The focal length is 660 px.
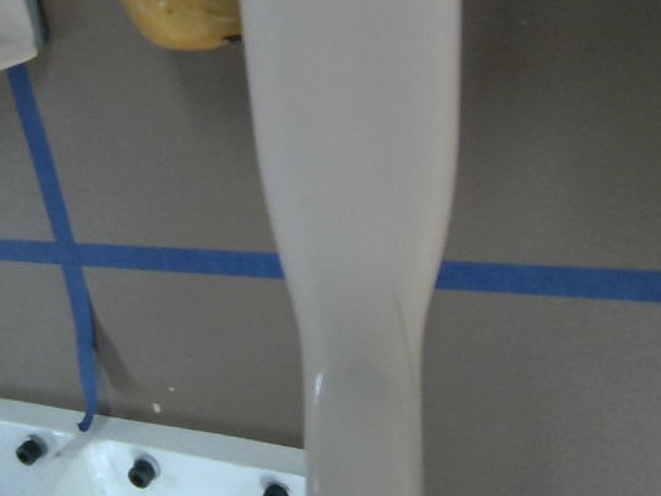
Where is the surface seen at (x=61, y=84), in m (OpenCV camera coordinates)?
(-0.096, -0.058, 0.228)

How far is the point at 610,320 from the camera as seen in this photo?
20.0cm

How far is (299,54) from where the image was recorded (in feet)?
0.398

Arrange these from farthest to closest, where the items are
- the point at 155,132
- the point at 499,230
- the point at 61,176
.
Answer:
the point at 61,176, the point at 155,132, the point at 499,230

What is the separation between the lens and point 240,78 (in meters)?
0.205

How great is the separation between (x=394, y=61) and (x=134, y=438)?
0.215 meters

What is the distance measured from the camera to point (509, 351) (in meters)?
0.215

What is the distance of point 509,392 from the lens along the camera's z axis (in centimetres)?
22.1

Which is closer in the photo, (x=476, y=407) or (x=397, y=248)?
(x=397, y=248)

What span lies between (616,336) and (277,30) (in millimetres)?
141

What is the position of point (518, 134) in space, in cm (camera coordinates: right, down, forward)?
(5.2, -3.2, 18.5)

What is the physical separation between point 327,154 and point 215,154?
104 millimetres

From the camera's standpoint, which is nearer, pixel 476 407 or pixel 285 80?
pixel 285 80

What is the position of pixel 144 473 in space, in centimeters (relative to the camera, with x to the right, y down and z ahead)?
(-7.5, 9.1, 26.7)

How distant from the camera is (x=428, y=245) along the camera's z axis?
131mm

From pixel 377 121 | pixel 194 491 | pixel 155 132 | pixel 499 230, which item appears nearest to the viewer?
pixel 377 121

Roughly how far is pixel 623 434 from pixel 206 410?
0.154m

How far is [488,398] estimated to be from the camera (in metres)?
0.225

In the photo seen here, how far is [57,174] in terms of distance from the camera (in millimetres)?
246

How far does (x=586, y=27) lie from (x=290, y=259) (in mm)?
101

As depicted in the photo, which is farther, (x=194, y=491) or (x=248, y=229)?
(x=194, y=491)

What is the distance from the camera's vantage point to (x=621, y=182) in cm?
18.2
